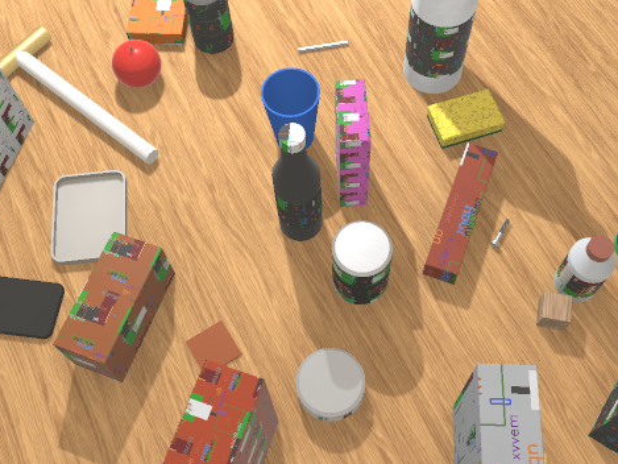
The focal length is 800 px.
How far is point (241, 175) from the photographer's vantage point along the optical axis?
1.14m

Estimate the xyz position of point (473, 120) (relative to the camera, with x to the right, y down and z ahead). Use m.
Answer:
(0.235, -0.159, 1.136)

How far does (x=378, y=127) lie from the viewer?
1.17 m

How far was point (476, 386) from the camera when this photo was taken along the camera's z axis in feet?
2.68

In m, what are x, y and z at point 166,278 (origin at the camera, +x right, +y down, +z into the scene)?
(-0.186, 0.061, 1.058)

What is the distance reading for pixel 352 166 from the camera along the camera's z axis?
1.01 m

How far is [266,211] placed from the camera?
3.668 feet

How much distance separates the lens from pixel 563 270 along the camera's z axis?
101.6cm

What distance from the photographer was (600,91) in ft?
3.87

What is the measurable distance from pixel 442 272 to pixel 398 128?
0.796ft

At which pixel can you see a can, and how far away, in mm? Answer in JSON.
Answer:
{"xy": [361, 261], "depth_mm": 963}

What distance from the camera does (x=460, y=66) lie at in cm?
115.5

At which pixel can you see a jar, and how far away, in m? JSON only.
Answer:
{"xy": [207, 11], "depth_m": 1.137}

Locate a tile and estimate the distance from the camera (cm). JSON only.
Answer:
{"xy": [214, 346], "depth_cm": 103.8}
